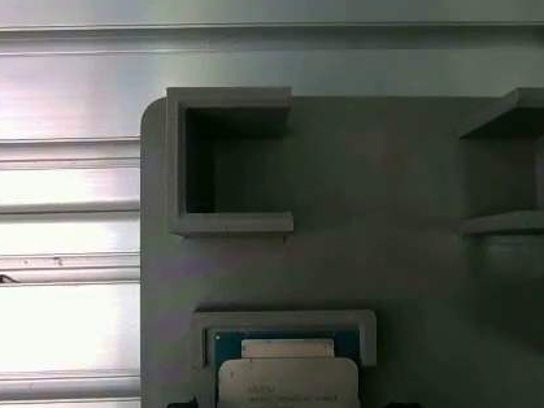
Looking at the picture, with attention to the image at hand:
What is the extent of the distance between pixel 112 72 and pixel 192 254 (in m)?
0.07

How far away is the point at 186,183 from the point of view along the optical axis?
0.441 ft

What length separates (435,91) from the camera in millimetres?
184

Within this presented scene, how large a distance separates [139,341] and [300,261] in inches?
2.41

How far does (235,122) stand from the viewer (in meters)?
0.15

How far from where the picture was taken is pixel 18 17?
0.590 feet

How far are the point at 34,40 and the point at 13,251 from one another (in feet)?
0.24

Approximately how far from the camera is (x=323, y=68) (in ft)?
0.60

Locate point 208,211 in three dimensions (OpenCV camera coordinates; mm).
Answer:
(-20, 2, 162)

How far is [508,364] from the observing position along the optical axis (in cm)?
17.2

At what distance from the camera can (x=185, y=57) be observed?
181 mm

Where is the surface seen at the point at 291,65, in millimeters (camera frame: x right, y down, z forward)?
(7, -49, 183)

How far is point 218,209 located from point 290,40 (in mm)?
66

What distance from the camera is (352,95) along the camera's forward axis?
18.3 centimetres

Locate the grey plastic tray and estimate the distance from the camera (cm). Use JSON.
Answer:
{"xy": [405, 269], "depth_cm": 17.3}
